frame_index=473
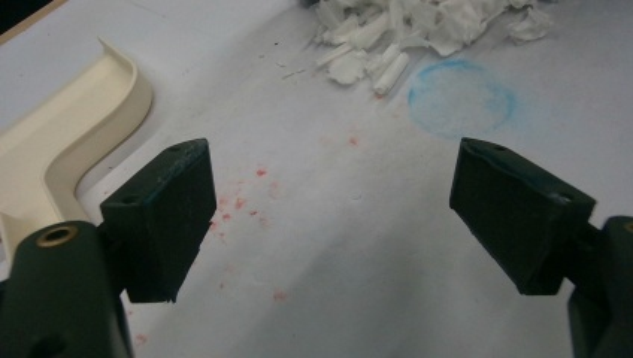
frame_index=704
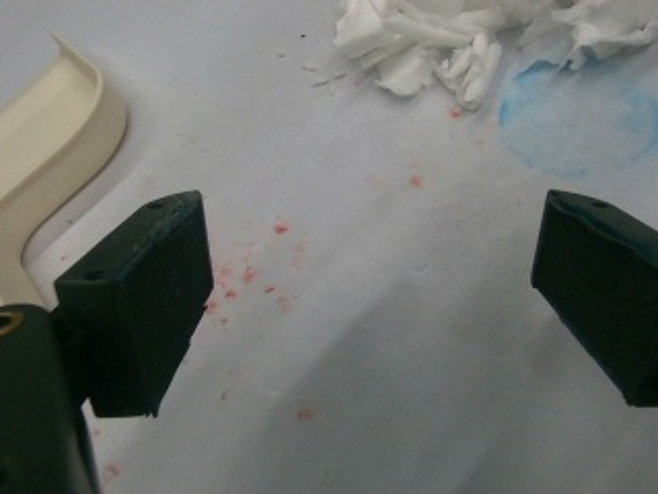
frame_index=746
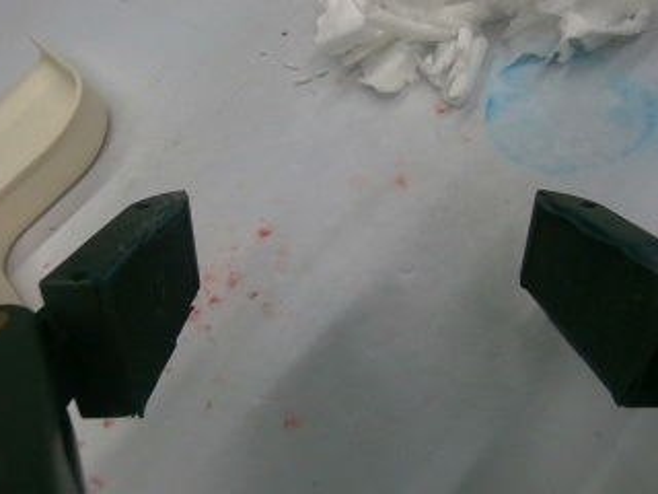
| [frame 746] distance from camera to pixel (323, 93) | 16.4 cm |
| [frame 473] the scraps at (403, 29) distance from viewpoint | 18.0 cm |
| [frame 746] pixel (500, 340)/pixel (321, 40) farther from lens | pixel (321, 40) |
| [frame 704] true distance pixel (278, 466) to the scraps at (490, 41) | 15.0 cm |
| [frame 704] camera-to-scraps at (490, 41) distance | 15.3 cm |
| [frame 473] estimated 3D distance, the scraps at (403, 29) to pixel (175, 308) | 17.9 cm |
